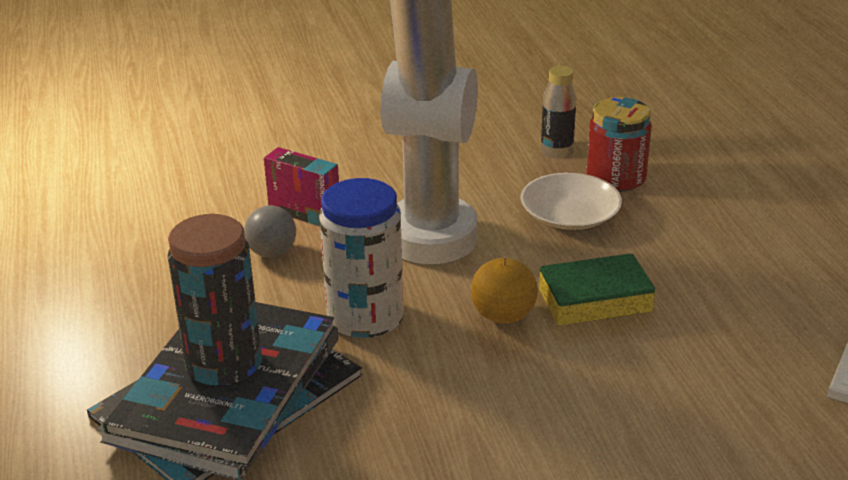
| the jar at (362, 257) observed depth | 3.9 ft |
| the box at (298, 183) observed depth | 4.6 ft |
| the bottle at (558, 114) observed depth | 5.0 ft |
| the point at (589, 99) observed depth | 5.6 ft |
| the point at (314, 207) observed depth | 4.7 ft |
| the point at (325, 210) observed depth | 3.9 ft |
